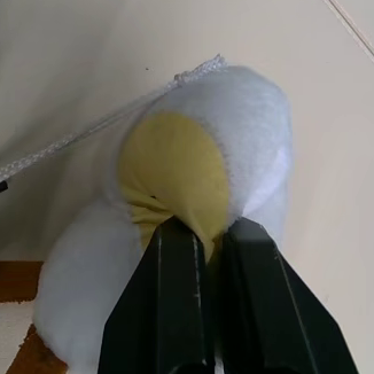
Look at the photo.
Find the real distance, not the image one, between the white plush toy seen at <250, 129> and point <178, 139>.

~1.8 centimetres

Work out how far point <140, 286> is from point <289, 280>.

~2.4 centimetres

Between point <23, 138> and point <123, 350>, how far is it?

~9.4 centimetres

